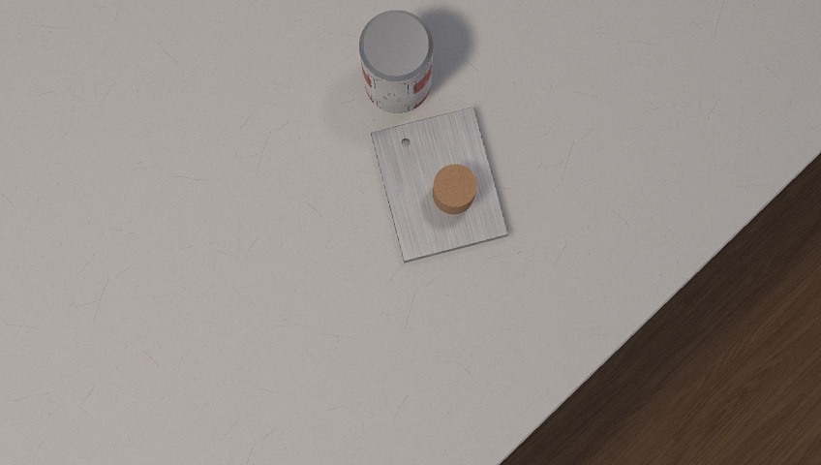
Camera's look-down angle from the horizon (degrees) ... 82°
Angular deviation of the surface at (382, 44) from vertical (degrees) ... 90°
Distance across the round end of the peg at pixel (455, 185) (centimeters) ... 4.0 cm
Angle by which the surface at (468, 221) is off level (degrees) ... 0°
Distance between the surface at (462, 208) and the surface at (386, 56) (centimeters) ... 16.3 cm
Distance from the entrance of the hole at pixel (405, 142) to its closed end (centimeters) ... 0.8 cm
